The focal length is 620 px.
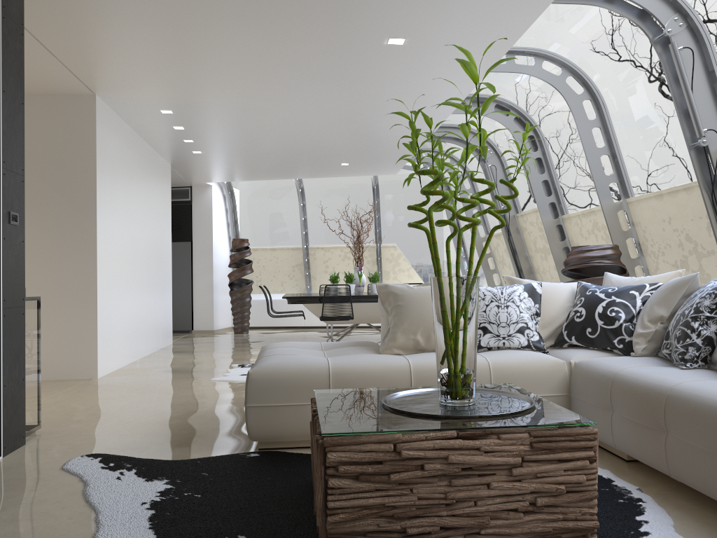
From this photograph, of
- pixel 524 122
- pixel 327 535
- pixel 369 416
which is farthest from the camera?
pixel 524 122

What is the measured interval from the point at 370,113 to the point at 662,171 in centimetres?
320

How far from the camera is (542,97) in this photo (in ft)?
23.7

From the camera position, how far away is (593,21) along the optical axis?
5.46m

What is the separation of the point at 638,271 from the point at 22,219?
5.69 m

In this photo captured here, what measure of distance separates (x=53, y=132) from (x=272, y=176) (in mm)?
5285

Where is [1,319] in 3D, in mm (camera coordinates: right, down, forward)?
(-1952, 274, 3398)

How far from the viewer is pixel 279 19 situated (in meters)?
4.64

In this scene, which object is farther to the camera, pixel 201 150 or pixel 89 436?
pixel 201 150

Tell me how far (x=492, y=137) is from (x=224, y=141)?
12.7 ft

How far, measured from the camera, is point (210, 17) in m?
4.58

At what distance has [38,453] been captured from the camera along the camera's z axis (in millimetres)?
3465

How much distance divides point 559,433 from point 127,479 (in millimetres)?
2000

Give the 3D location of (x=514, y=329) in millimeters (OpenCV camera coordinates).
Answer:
(974, 377, 3865)

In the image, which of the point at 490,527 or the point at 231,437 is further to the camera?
the point at 231,437

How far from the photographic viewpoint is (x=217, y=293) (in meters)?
12.4

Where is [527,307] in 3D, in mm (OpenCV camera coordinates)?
(1083, 244, 3977)

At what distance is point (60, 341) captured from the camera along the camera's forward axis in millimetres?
6269

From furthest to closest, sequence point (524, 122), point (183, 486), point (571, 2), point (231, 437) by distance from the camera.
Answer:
point (524, 122), point (571, 2), point (231, 437), point (183, 486)

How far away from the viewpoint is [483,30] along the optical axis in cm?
490

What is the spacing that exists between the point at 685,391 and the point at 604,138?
437 centimetres

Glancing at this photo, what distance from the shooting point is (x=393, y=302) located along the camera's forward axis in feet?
13.3

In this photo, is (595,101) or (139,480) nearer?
(139,480)
